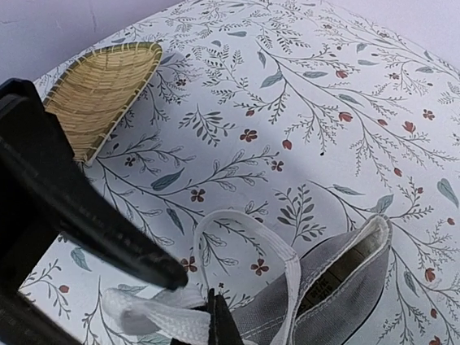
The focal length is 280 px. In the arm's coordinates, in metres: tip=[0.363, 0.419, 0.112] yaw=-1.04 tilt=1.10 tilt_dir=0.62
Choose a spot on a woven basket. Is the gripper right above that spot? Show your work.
Woven basket: pixel (97, 89)
Spot straight below the gripper: (234, 324)
Gap right in the picture ≈ -0.167 m
Gap up in the picture ≈ 0.298 m
Picture right, in the arm's axes = (cos(yaw), sin(yaw)) = (cos(-1.04), sin(-1.04)) = (0.506, -0.862)
Picture up, in the arm's axes = (-sin(yaw), cos(yaw)) = (0.862, 0.506)
Move = gap right × picture right + gap up × picture up = -0.167 × (0.506, -0.862) + 0.298 × (0.862, 0.506) = (0.172, 0.295) m
Target = tip + move = (0.363, 0.419) + (0.172, 0.295) = (0.535, 0.714) m
Length of the move = √(0.172² + 0.295²) = 0.341 m
Lined up (within 0.02 m)? 0.341 ≥ 0.02, so no
